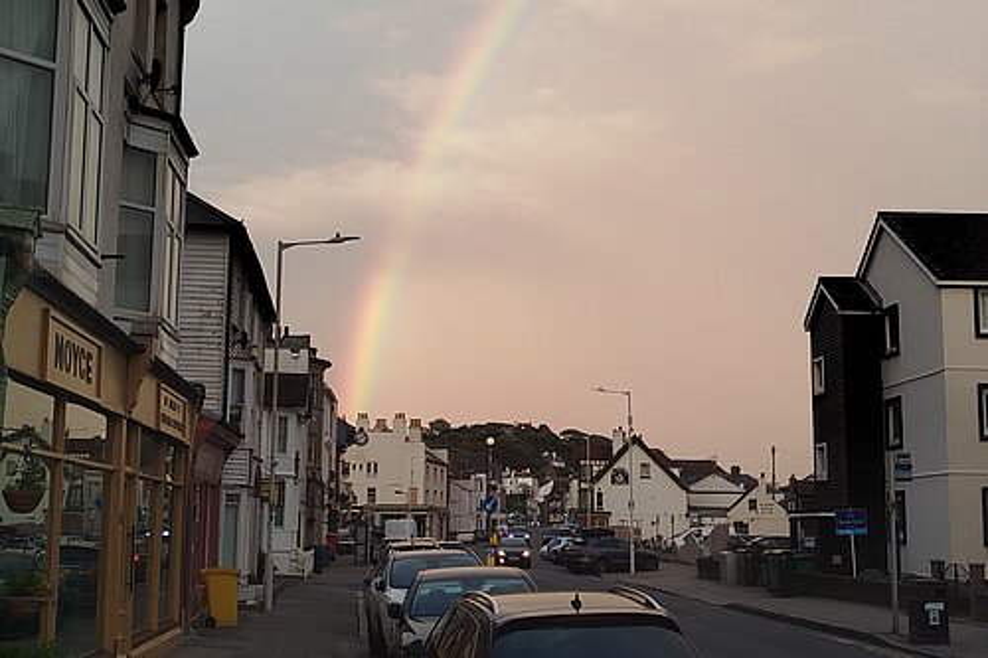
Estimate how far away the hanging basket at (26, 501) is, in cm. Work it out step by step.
Endpoints: (1, 494), (45, 494)
Physical size: about 38.6 cm
Size in the image = 45 - 1 = 44 px
Focal length: about 1290 px
Distance = focal length * physical size / size in the image = 1290 * 38.6 / 44 = 1131.7 cm
